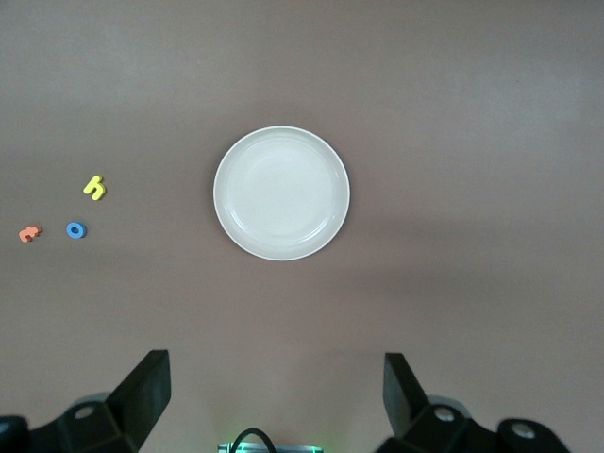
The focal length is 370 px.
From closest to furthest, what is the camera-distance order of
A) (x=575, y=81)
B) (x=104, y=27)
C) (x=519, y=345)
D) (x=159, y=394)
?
1. (x=159, y=394)
2. (x=104, y=27)
3. (x=575, y=81)
4. (x=519, y=345)

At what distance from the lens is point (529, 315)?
0.621m

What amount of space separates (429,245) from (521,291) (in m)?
0.183

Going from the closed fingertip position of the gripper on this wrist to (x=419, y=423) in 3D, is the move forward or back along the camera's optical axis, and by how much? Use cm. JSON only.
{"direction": "back", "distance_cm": 6.2}

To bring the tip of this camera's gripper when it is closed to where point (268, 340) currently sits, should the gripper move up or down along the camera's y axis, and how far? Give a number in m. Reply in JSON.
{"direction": "down", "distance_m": 0.130}

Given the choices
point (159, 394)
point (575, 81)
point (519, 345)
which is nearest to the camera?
point (159, 394)

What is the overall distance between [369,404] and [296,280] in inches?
10.86

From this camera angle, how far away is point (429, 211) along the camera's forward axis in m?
0.572

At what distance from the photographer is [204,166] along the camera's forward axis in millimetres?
541

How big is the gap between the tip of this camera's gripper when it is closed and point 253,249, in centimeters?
40.1

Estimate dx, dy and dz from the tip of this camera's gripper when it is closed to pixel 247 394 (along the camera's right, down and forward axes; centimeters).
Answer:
(-8.9, 23.6, 47.9)

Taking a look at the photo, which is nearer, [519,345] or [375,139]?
[375,139]

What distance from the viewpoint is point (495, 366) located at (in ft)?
2.112

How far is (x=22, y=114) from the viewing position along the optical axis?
1.678ft

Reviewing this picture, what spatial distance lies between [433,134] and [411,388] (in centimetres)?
49.1

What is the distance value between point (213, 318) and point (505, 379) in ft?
1.733

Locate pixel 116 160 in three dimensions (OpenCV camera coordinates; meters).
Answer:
(-0.276, -0.099, 0.533)

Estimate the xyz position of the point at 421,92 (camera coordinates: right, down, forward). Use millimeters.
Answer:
(170, -197, 526)

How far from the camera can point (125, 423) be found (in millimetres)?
113

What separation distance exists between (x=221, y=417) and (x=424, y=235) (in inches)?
18.87

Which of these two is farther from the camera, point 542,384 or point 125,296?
point 542,384

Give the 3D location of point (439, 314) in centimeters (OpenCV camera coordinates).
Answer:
(22.8, 14.7, 61.5)

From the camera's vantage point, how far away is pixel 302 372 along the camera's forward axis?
634 millimetres

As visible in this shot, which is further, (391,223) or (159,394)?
(391,223)

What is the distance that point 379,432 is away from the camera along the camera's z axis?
26.60 inches

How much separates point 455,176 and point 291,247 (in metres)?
0.275

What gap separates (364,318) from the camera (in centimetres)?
61.3
